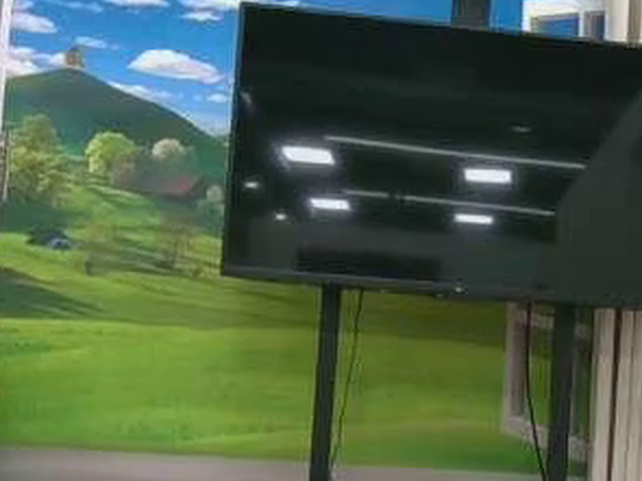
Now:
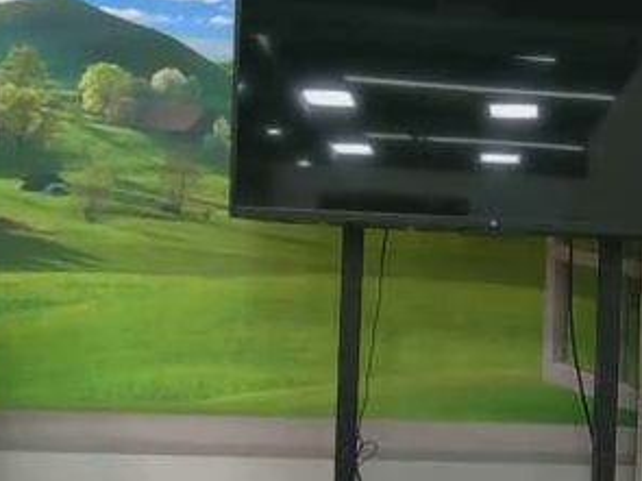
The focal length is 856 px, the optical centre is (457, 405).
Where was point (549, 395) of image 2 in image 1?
[506, 445]
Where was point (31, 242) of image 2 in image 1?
[33, 291]
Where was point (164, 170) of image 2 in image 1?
[159, 230]
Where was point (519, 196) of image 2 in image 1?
[482, 266]
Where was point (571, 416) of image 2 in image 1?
[525, 466]
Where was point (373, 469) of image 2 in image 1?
out of view
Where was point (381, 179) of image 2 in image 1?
[359, 246]
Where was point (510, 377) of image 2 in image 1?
[471, 428]
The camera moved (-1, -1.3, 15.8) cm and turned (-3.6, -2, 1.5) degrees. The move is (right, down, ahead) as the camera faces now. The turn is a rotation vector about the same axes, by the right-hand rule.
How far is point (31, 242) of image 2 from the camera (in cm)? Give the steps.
Same point in image 1: (33, 291)
Lens distortion: small
Without the rotation = (33, 291) rotated by (3.6, 2, -1.5) degrees = (62, 249)
Disparity in x = 62 - 31 = 31 px
Pixels from centre = 62 - 457 = -395 px
Depth = (focal length · move right - pixels from centre · move ahead) / disparity = (856 · (-1) - (-395) · 15.8) / 31 = (-856 - (-6241)) / 31 = 5385 / 31 = 173.7 cm
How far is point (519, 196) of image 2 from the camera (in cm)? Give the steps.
Same point in image 1: (482, 266)
Lens distortion: small
Without the rotation = (482, 266) rotated by (3.6, 2, -1.5) degrees = (508, 209)
Disparity in y = 209 - 196 = 13 px
Pixels from centre = 209 - 405 = -196 px
Depth = (focal length · move down - pixels from centre · move ahead) / disparity = (856 · (-1.3) - (-196) · 15.8) / 13 = (-1112.8 - (-3096.8)) / 13 = 1984 / 13 = 152.6 cm
